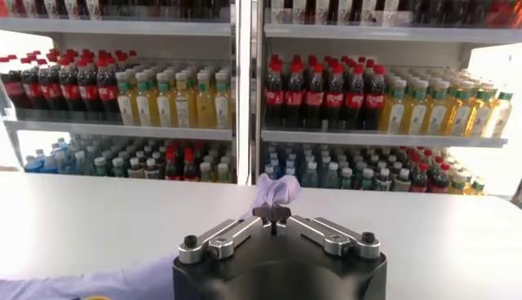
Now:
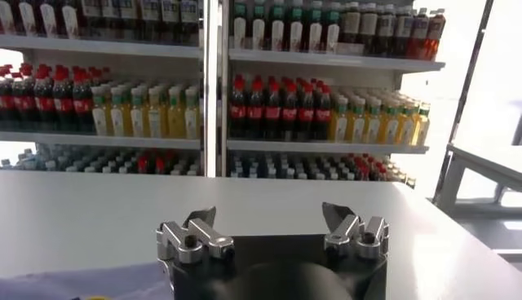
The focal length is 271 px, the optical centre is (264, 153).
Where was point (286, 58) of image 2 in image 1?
[331, 33]
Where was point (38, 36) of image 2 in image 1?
[60, 18]
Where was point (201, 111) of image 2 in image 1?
[233, 97]
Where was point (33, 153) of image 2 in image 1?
[66, 142]
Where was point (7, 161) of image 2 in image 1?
[41, 150]
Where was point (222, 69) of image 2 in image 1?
[256, 48]
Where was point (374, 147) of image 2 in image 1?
[436, 139]
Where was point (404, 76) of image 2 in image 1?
[474, 51]
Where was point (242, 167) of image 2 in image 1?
[278, 159]
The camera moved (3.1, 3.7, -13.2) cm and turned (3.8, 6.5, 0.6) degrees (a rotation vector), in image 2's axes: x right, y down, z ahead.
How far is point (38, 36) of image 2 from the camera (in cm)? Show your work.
Same point in image 1: (60, 18)
Lens distortion: small
Corrected for the turn = (60, 18) rotated by (-3.8, -6.5, -0.6) degrees = (13, 30)
Disparity in x = 13 − 38 = -25 px
Pixels from centre = 13 − 264 = -251 px
Depth = (focal length × move right − pixels from centre × move ahead) / disparity = (271 × 3.1 − (-251) × (-13.2)) / (-25) = (840.1 − 3313.2) / (-25) = -2473.1 / (-25) = 98.9 cm
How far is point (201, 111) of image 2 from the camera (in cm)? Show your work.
Same point in image 1: (233, 97)
Lens distortion: small
Corrected for the turn = (233, 97) rotated by (-3.8, -6.5, -0.6) degrees = (201, 115)
Disparity in y = 115 − 111 = 4 px, too small to triangulate
Depth by eye ≈ 97.4 cm
